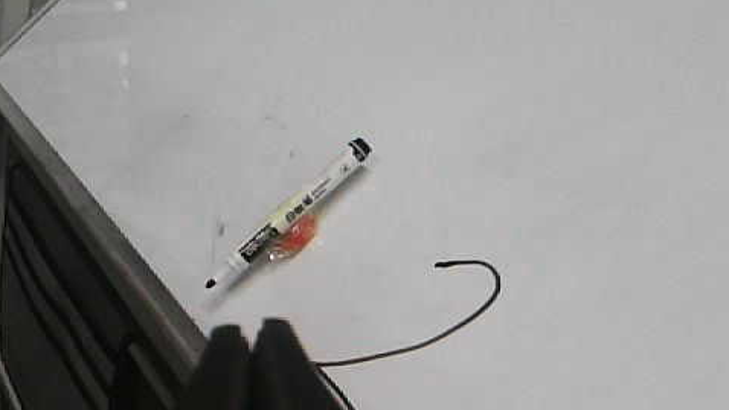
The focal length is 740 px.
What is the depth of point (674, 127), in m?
0.388
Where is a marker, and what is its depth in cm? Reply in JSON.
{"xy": [350, 160], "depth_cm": 47.4}
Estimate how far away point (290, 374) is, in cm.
9.3
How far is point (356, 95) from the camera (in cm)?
53.5
